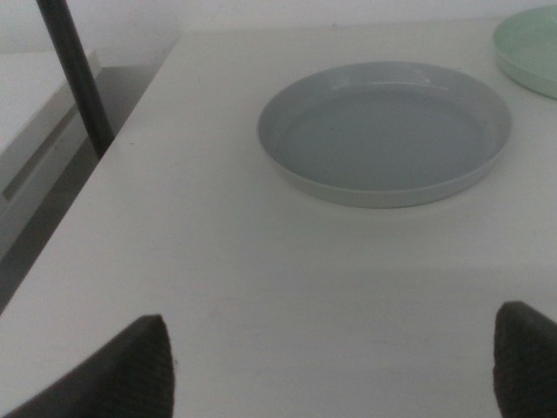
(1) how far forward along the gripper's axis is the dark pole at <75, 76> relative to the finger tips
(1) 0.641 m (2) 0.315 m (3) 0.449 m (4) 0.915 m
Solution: (2)
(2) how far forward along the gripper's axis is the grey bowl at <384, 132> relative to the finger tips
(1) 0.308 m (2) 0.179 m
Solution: (1)
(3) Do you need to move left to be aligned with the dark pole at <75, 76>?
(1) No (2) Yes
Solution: (2)
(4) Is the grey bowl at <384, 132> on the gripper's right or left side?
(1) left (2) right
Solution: (2)
